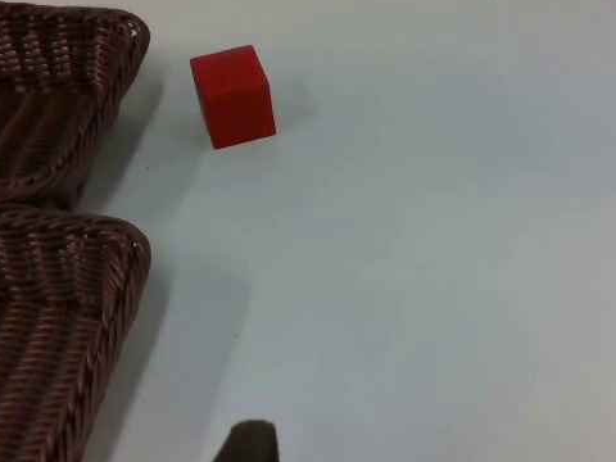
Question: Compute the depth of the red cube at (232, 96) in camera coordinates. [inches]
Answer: 21.9 in

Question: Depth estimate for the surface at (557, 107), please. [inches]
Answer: 23.0 in

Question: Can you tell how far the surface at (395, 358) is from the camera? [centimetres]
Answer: 44.9 cm

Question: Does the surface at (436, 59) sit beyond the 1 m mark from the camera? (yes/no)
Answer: no

